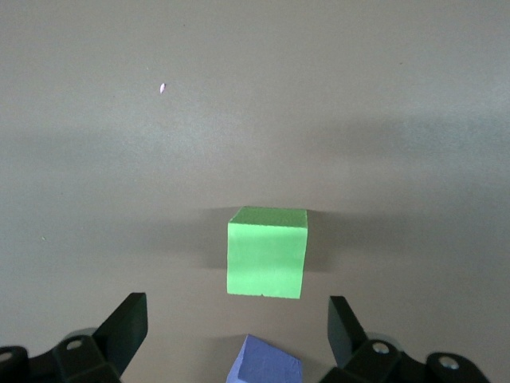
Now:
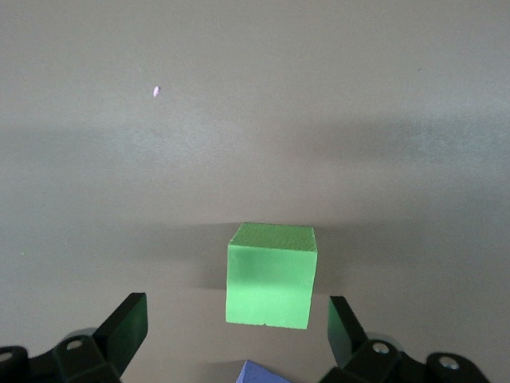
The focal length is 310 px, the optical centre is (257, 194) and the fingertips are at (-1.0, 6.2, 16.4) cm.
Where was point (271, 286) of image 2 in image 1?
[267, 260]
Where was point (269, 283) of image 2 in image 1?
[266, 257]
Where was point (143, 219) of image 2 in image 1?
[150, 205]
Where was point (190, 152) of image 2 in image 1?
[194, 142]
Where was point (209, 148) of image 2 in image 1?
[211, 138]
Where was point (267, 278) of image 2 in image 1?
[263, 253]
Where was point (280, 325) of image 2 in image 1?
[276, 296]
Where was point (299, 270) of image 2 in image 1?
[292, 245]
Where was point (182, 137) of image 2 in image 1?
[186, 129]
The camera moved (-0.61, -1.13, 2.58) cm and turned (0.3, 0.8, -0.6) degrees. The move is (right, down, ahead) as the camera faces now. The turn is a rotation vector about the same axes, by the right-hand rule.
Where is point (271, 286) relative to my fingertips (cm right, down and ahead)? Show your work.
Match in image 1: (267, 260)
Lens distortion: small
Corrected for the turn = (267, 260) rotated by (-0.3, -0.8, 0.6) degrees = (262, 262)
Parallax in y = 262 - 286 = -24 px
Pixels from centre = 262 - 194 = 68 px
Depth = (focal length * move down - pixels from centre * move ahead) / parallax = (310 * (-1.13) - 68 * 2.58) / (-24) = (-350.3 - 175.44) / (-24) = -525.74 / (-24) = 21.9 cm
Right of the camera = (x - centre x) * depth / focal length = (271 - 257) * 21.9 / 310 = 1.0 cm
Down from the camera = (y - centre y) * depth / focal length = (286 - 194) * 21.9 / 310 = 6.5 cm
Offset = (right, down, depth) - fingertips = (1.0, 6.5, 21.9) - (-1.0, 6.2, 16.4) = (2.0, 0.3, 5.5) cm
Would closing now pinch that exact spot? no
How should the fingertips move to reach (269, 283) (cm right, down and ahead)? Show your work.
Match in image 1: (266, 257)
Lens distortion: small
Corrected for the turn = (266, 257) rotated by (-0.3, -0.8, 0.6) degrees = (261, 259)
Parallax in y = 259 - 283 = -24 px
Pixels from centre = 259 - 194 = 65 px
Depth = (focal length * move down - pixels from centre * move ahead) / parallax = (310 * (-1.13) - 65 * 2.58) / (-24) = (-350.3 - 167.7) / (-24) = -518 / (-24) = 21.6 cm
Right of the camera = (x - centre x) * depth / focal length = (269 - 257) * 21.6 / 310 = 0.8 cm
Down from the camera = (y - centre y) * depth / focal length = (283 - 194) * 21.6 / 310 = 6.2 cm
Offset = (right, down, depth) - fingertips = (0.8, 6.2, 21.6) - (-1.0, 6.2, 16.4) = (1.8, 0.0, 5.2) cm
Would closing now pinch that exact spot? no
